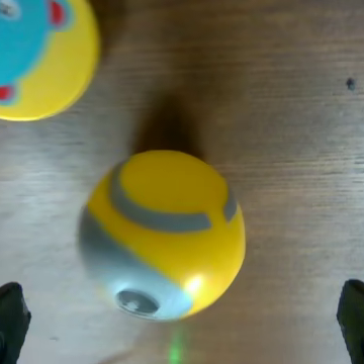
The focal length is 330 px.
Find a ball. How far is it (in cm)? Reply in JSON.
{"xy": [162, 235], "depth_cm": 9.4}
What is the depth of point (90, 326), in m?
0.235
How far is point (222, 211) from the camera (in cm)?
10.3
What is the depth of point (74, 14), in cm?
9.4
